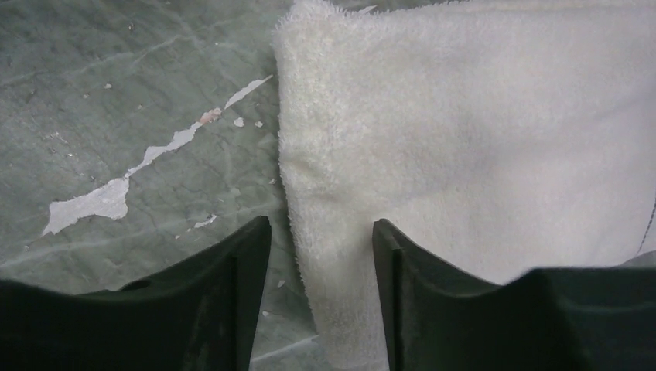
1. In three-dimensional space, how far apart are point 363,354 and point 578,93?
Around 17.0 cm
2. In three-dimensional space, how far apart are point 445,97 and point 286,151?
Around 7.4 cm
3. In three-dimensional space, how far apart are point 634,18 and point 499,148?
Around 10.1 cm
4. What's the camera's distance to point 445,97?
Around 14.9 cm
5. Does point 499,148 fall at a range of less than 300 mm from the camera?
Yes
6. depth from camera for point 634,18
Around 17.0 cm
